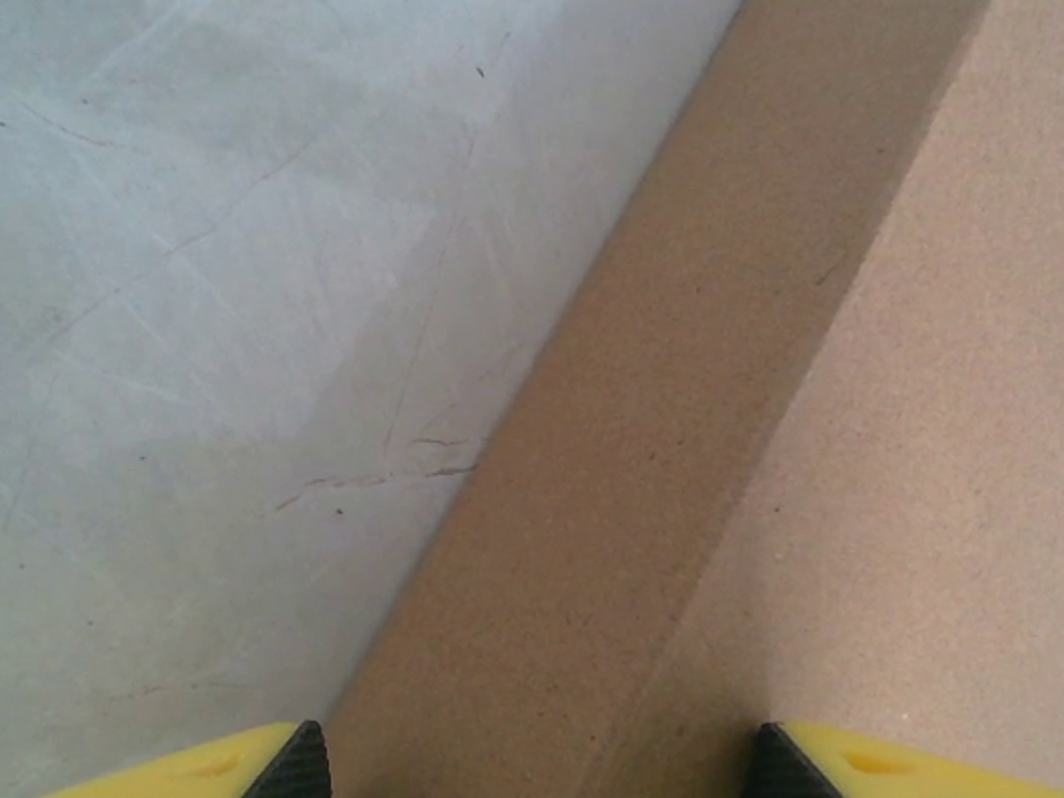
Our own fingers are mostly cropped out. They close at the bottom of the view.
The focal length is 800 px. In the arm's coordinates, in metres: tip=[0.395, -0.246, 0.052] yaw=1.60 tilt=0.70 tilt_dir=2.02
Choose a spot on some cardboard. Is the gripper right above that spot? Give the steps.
Cardboard: at (833, 459)
Where the gripper would land: (537, 765)
Error right in the picture ≈ 0.030 m
Error up in the picture ≈ 0.034 m
Picture right, in the arm's axes = (cos(yaw), sin(yaw)) = (cos(1.60), sin(1.60)) = (-0.029, 1.000)
Picture up, in the arm's axes = (-sin(yaw), cos(yaw)) = (-1.000, -0.029)
Move = error right · picture right + error up · picture up = 0.030 · (-0.029, 1.000) + 0.034 · (-1.000, -0.029) = (-0.035, 0.029) m
Goal = tip + move = (0.395, -0.246) + (-0.035, 0.029) = (0.360, -0.217) m
Distance to move = √((-0.035)² + 0.029²) = 0.045 m
Lined up (within 0.02 m)? 0.045 ≥ 0.02, so no
